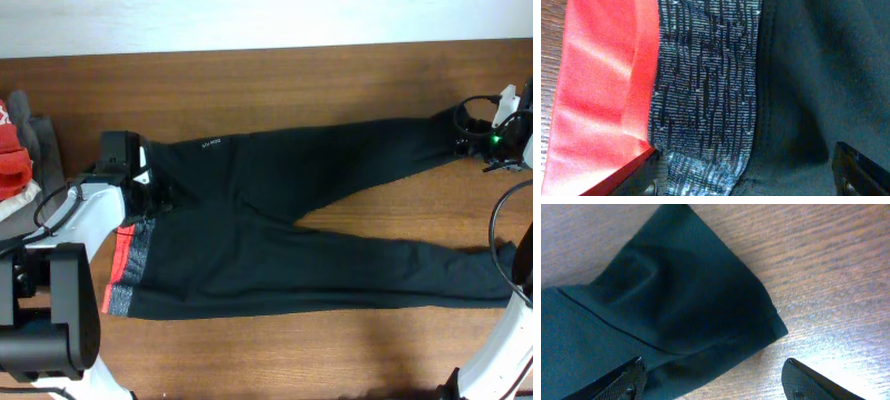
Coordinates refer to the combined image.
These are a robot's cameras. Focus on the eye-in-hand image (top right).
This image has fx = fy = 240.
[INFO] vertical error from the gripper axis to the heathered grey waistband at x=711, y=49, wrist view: Up by 3.8 centimetres.
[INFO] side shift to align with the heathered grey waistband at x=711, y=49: Left by 1.5 centimetres.
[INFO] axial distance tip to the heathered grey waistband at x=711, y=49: 1.9 centimetres.
